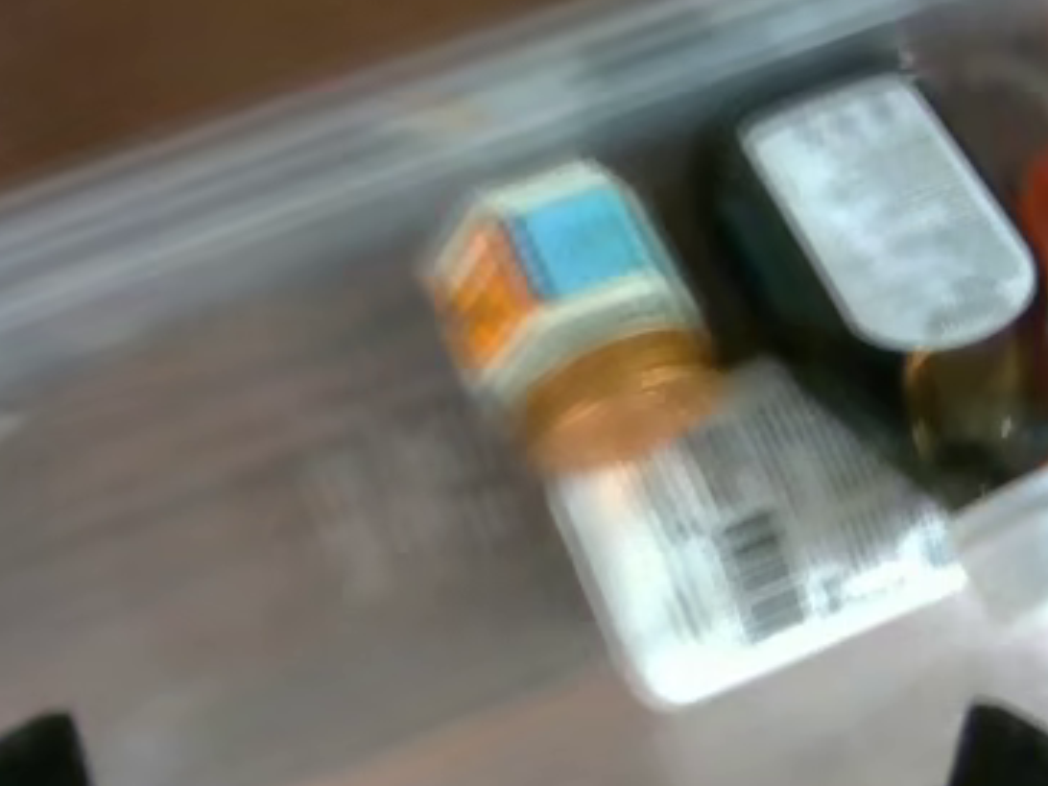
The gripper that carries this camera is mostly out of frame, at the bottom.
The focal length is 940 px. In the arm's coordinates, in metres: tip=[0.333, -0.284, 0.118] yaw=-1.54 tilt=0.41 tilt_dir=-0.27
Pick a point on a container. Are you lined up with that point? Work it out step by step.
Container: pixel (70, 459)
Going straight down, the gripper lands at: (458, 537)
Gap right in the image ≈ -0.084 m
Gap up in the image ≈ 0.019 m
Image right, in the arm's axes = (cos(yaw), sin(yaw)) = (cos(-1.54), sin(-1.54)) = (0.031, -1.000)
Image up, in the arm's axes = (-sin(yaw), cos(yaw)) = (1.000, 0.031)
Move = gap right * image right + gap up * image up = -0.084 * (0.031, -1.000) + 0.019 * (1.000, 0.031) = (0.016, 0.085) m
Goal = tip + move = (0.333, -0.284) + (0.016, 0.085) = (0.349, -0.199) m
Distance to move = sqrt(0.016^2 + 0.085^2) = 0.086 m
Lined up (within 0.02 m)? 0.086 >= 0.02, so no
